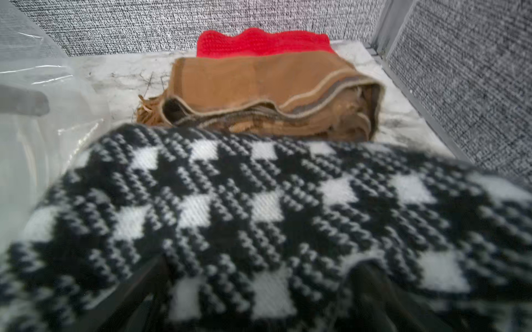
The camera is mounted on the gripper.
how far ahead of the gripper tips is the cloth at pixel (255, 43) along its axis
approx. 12 inches
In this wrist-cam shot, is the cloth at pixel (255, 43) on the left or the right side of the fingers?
left
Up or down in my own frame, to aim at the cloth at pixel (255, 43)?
up
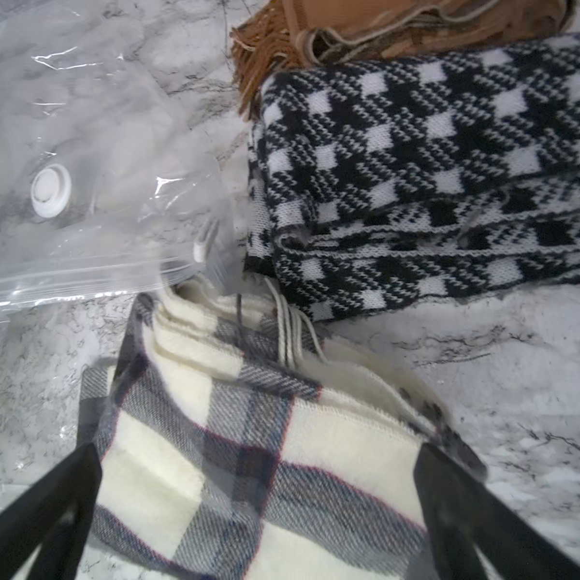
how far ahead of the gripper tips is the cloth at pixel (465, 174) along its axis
approx. 6 inches
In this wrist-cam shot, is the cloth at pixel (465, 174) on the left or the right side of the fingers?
right
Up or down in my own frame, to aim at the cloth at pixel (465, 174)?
up
